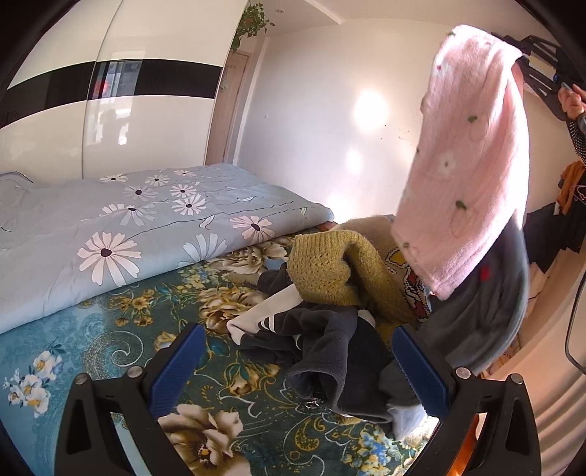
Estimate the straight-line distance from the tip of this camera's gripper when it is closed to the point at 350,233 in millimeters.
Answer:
209

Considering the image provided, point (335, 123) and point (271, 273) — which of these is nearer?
point (271, 273)

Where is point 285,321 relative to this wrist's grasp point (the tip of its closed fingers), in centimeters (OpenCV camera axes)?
(-1.8, 7.6, 25.0)

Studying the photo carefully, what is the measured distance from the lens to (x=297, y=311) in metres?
0.364

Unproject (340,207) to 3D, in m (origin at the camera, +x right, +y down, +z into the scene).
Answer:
(0.426, -0.480, 2.101)

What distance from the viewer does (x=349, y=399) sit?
231mm

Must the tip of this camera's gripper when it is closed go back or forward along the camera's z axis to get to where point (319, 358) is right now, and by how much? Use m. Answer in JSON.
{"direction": "forward", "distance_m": 0.107}

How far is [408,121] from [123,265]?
6.618 ft

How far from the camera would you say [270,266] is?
64.4 cm

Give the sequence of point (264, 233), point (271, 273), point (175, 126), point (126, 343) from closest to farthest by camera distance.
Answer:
1. point (126, 343)
2. point (271, 273)
3. point (264, 233)
4. point (175, 126)

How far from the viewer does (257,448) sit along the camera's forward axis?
24.9 centimetres

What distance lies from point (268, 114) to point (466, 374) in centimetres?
304.6

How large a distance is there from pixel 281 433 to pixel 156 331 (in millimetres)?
309

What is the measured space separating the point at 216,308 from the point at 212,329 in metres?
0.061

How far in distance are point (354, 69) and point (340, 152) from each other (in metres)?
0.925

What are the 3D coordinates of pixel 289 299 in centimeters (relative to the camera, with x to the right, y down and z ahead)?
(-1.3, 8.1, 43.1)

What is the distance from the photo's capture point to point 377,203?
182.7 centimetres

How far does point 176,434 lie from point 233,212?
2.265 ft

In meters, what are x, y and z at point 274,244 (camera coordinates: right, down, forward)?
(-0.075, -0.045, 0.762)

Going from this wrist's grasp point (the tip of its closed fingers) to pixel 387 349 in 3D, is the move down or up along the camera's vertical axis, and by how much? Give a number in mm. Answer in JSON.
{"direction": "down", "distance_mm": 98}

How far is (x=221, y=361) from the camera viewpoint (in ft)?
1.220

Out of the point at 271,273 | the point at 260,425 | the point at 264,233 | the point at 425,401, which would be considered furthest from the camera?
the point at 264,233

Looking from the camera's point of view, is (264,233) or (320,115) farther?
(320,115)

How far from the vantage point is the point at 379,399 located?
22.7 cm

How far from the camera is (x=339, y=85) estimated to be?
1716mm

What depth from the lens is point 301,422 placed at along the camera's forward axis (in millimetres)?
302

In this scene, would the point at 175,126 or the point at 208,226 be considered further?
the point at 175,126
